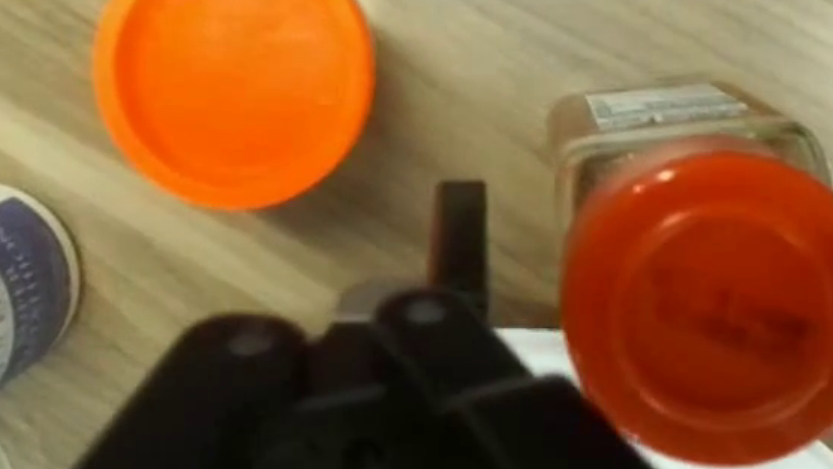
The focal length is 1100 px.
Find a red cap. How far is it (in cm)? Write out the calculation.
Location: (721, 301)
Opposite edges: (724, 138), (724, 465)
Size in the image = 465 − 138 = 327 px
Actual size ≈ 4.3 cm
Distance = focal length × actual size / size in the image = 1100 × 4.3 / 327 = 14.5 cm
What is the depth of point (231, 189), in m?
0.202
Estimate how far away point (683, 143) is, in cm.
15.6
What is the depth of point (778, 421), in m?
0.142
